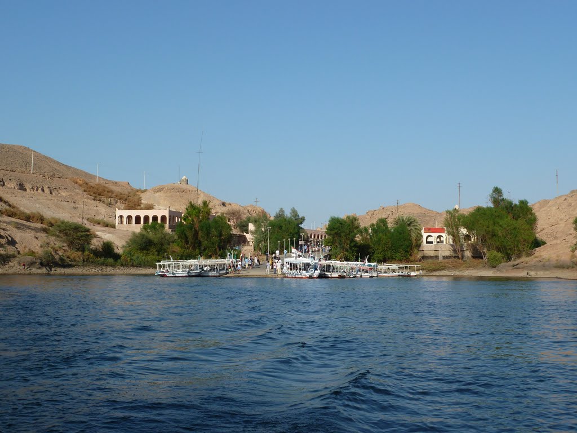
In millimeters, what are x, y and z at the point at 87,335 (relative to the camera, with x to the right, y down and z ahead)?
(-6718, 3956, 19469)

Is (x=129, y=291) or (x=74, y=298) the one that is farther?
(x=129, y=291)

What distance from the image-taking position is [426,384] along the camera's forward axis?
12812 millimetres

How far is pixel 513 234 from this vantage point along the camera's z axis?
6856 centimetres

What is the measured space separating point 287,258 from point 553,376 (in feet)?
195

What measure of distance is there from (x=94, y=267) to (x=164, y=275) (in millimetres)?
7727

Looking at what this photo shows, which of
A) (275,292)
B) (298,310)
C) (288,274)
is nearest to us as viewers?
(298,310)

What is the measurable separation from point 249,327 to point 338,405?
40.5ft

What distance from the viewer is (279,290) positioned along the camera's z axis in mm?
46875

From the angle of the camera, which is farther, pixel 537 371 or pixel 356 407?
pixel 537 371

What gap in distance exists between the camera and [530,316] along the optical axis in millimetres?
27062

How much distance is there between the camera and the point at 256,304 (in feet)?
108

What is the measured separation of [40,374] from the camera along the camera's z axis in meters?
13.4

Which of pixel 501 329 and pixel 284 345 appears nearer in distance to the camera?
pixel 284 345

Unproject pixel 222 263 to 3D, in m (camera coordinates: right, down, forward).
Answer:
(-8.14, 5.79, 71.81)

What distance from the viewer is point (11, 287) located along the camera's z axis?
40594 mm

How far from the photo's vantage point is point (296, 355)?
54.0 feet

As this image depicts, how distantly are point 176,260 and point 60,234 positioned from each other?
49.1ft

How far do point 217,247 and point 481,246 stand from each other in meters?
34.6

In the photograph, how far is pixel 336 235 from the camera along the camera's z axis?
79500 millimetres

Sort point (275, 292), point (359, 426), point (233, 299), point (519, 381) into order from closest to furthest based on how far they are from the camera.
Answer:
1. point (359, 426)
2. point (519, 381)
3. point (233, 299)
4. point (275, 292)

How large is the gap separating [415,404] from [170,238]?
2650 inches

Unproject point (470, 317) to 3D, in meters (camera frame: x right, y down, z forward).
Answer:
(8.26, 4.60, 26.55)
